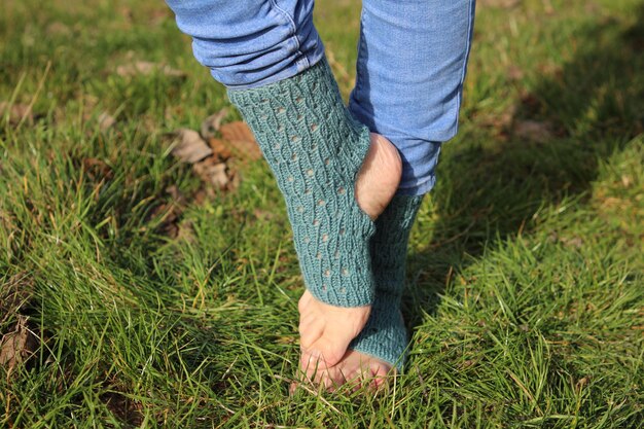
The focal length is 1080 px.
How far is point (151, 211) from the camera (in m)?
1.161
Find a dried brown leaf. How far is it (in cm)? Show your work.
Position in the image: (241, 140)
Edge pixels: (226, 123), (258, 158)
Size in pixels = sqrt((258 - 226)**2 + (158 - 123)**2) = 47 px
Actual size ~ 5.5 cm
Depth = focal length * actual size / size in pixels = 1080 * 5.5 / 47 = 126.4 cm
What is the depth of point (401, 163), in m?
0.901
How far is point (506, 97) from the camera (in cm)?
144.5
